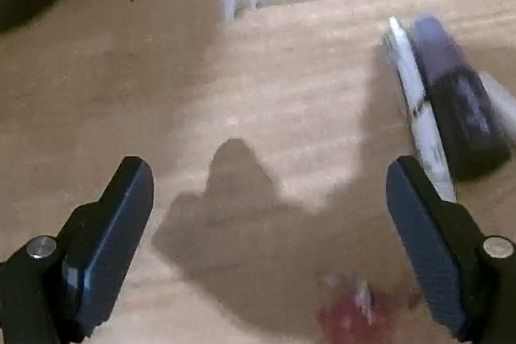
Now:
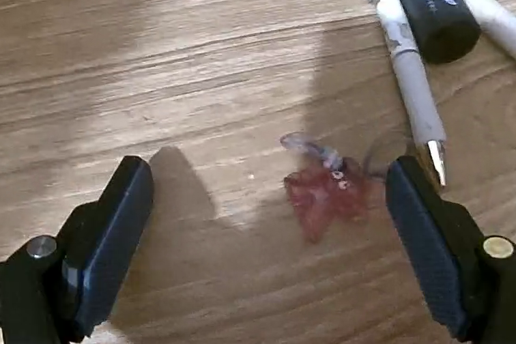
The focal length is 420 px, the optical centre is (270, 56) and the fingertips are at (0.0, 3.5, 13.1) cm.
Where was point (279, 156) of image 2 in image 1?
[313, 291]
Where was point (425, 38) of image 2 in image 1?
[457, 162]
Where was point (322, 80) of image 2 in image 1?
[356, 207]
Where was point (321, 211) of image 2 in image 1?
[349, 338]
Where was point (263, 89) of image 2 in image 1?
[299, 219]
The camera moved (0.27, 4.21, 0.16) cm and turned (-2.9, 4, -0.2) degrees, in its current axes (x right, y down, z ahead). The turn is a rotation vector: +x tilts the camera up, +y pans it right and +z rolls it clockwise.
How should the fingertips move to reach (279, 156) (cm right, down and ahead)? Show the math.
Same point in image 1: (313, 291)
Lens distortion: too large to triangulate
Estimated depth: about 13.6 cm
Right of the camera = (x - centre x) * depth / focal length = (279 - 270) * 13.6 / 420 = 0.3 cm
Down from the camera = (y - centre y) * depth / focal length = (156 - 56) * 13.6 / 420 = 3.2 cm
From the fingertips = (right, down, depth) - fingertips = (0.3, 3.2, 13.6) - (0.0, 3.5, 13.1) = (0.3, -0.3, 0.5) cm
Between the fingers? maybe
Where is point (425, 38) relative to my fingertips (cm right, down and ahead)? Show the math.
Same point in image 1: (457, 162)
Lens distortion: too large to triangulate
Estimated depth: about 15.6 cm
Right of the camera: about 6.0 cm
Down from the camera: about -0.7 cm
From the fingertips = (right, down, depth) - fingertips = (6.0, -0.7, 15.6) - (0.0, 3.5, 13.1) = (6.0, -4.2, 2.5) cm
Between the fingers? no
